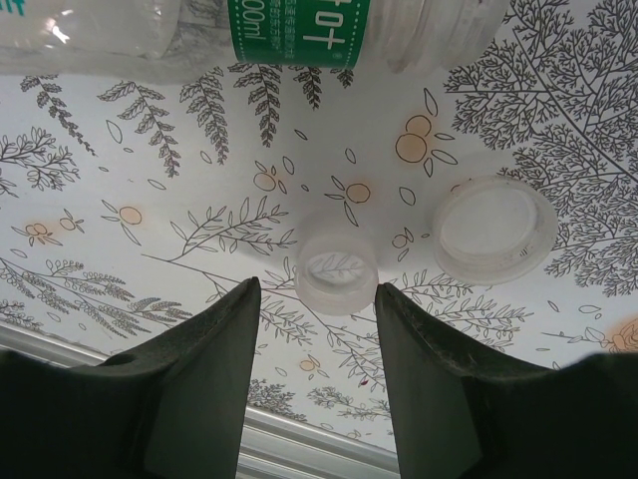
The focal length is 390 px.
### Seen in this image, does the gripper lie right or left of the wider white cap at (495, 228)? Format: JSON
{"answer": "left"}

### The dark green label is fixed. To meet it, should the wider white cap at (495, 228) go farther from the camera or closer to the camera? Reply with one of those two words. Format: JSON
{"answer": "closer"}

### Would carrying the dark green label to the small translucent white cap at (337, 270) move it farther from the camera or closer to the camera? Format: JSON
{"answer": "farther"}

